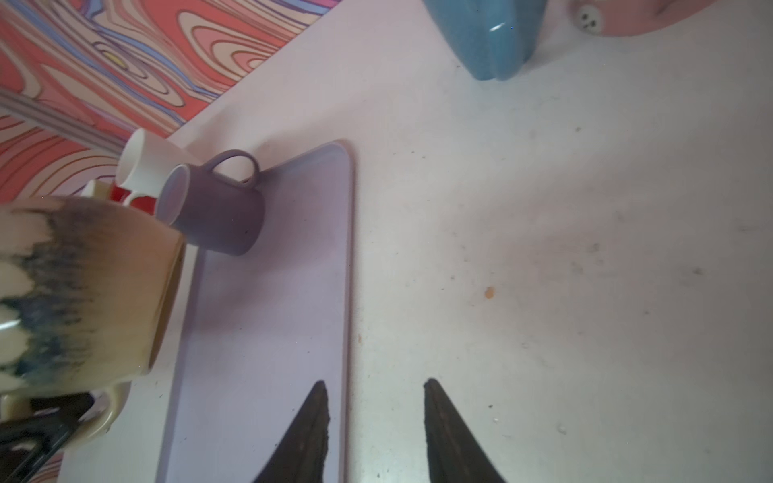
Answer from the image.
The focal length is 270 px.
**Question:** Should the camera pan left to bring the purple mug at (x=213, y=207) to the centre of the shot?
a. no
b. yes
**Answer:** b. yes

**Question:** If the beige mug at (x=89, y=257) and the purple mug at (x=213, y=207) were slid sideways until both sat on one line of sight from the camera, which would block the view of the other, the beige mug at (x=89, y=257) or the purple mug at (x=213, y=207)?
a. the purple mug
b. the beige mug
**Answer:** b. the beige mug

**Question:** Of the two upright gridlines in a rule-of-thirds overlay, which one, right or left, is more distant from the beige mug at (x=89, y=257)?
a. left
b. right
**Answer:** b. right

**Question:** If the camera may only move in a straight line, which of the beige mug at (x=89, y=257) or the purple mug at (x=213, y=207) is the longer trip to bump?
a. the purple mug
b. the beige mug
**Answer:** a. the purple mug

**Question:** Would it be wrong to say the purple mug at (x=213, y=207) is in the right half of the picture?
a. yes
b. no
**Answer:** a. yes

